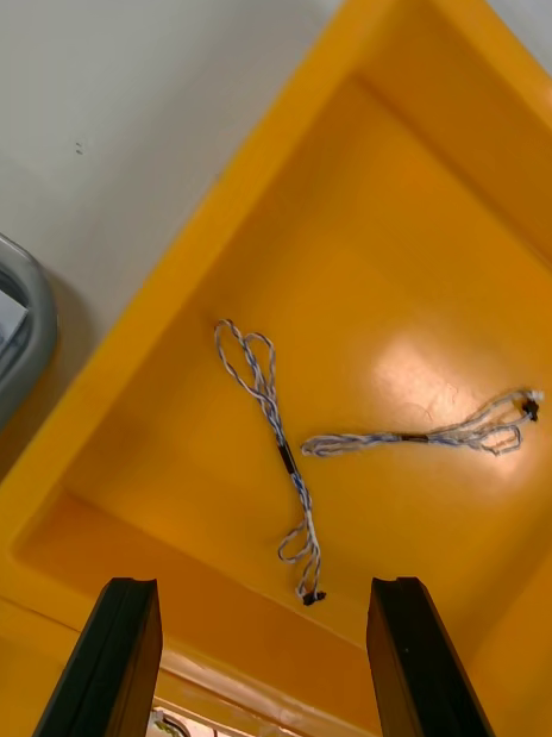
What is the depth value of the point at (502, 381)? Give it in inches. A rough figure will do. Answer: About 12 inches
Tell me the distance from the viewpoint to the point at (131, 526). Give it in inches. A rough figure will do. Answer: About 10 inches
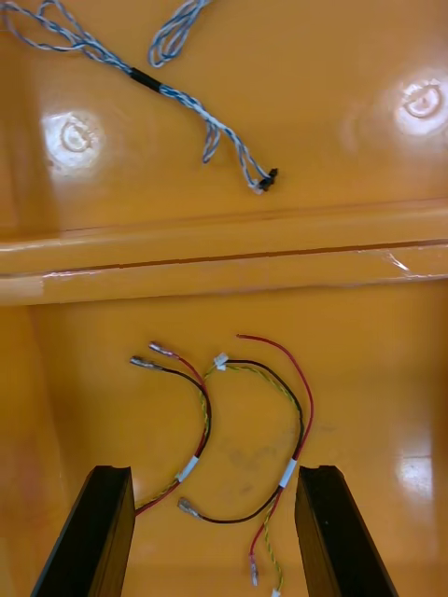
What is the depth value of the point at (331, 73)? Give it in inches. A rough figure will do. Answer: About 8 inches
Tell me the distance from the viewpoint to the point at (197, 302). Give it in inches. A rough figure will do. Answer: About 10 inches
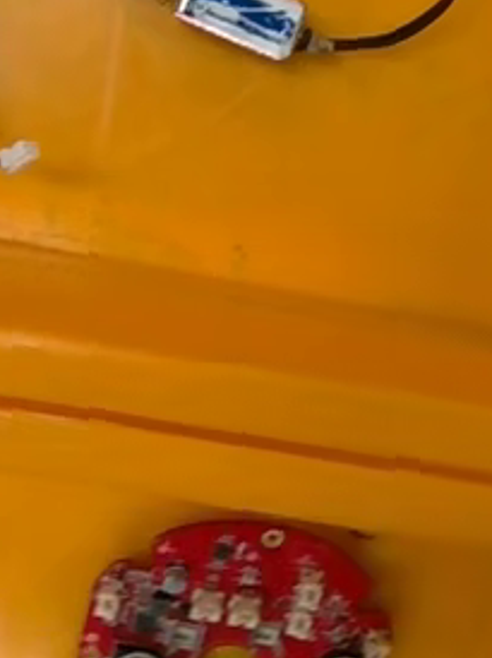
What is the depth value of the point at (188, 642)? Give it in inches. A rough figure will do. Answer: About 11 inches
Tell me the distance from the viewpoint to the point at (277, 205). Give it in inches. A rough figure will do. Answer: About 10 inches
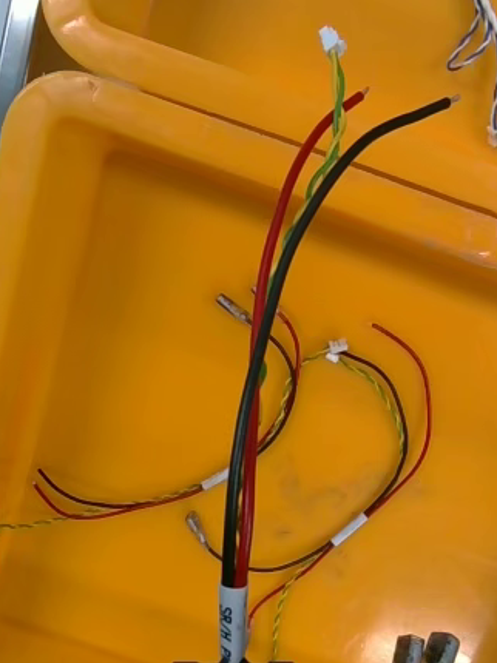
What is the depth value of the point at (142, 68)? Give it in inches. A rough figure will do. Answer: About 8 inches
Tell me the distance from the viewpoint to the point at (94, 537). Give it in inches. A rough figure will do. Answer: About 13 inches
